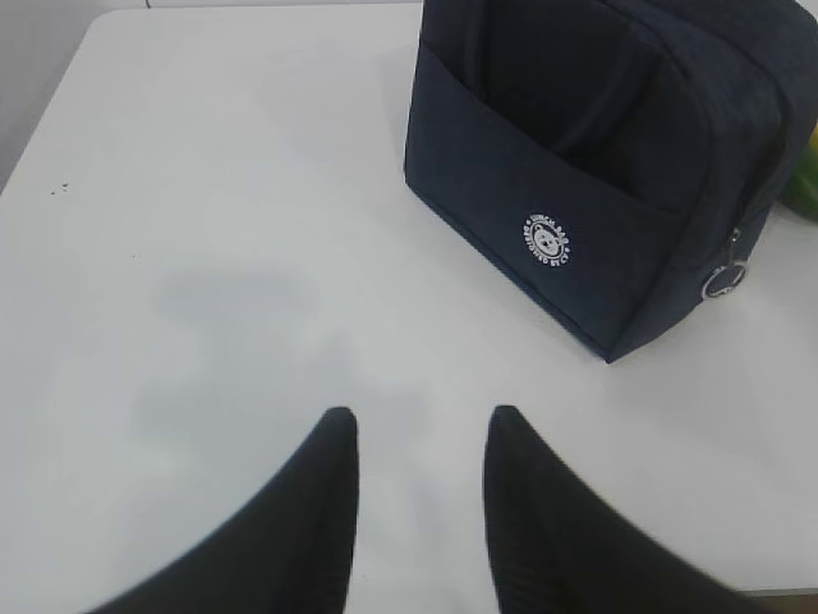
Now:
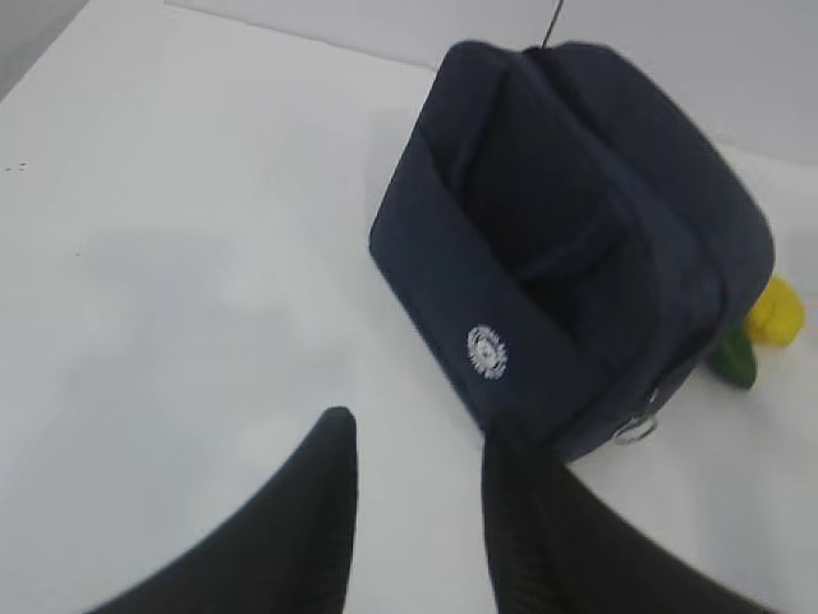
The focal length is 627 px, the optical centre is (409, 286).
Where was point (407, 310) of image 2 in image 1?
[457, 229]
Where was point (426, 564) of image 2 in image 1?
hidden
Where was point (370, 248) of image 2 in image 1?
[406, 181]
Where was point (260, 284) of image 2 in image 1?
[308, 239]
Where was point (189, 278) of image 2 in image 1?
[241, 249]
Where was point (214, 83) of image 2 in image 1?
[219, 69]
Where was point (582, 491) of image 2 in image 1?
on the gripper
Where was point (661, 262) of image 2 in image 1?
[704, 78]
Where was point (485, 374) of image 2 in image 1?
[550, 263]
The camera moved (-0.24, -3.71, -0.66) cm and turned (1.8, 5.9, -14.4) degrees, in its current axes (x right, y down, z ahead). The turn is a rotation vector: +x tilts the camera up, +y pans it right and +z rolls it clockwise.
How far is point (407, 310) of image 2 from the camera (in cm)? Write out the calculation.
In image 1: (457, 229)
Lens distortion: small
Without the rotation = (457, 229) rotated by (-1.8, -5.9, 14.4) degrees = (403, 254)
Disparity in y = 254 - 310 = -56 px
Pixels from centre = 254 - 286 = -32 px
Depth = (focal length · move down - pixels from centre · move ahead) / disparity = (627 · (-3.71) - (-32) · (-0.66)) / (-56) = (-2326.17 - 21.12) / (-56) = -2347.29 / (-56) = 41.9 cm
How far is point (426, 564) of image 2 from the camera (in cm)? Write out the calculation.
In image 1: hidden, so can't triangulate
Estimated depth ≈ 32.9 cm
